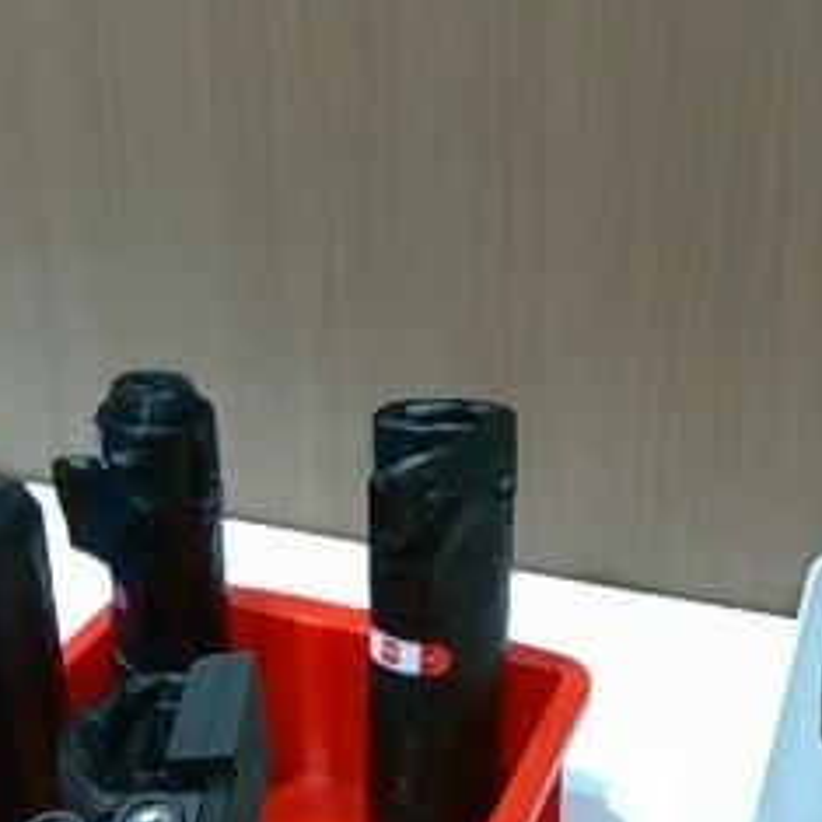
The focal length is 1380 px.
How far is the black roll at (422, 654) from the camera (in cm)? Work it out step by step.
Physical span ≈ 4.1 cm
Edges: (372, 654), (501, 654)
Span in pixels = 501 - 372 = 129 px
Depth = focal length × physical span / span in pixels = 1380 × 4.1 / 129 = 43.9 cm
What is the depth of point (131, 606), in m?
0.456
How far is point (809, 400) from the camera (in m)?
0.586
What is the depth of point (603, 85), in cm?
57.3
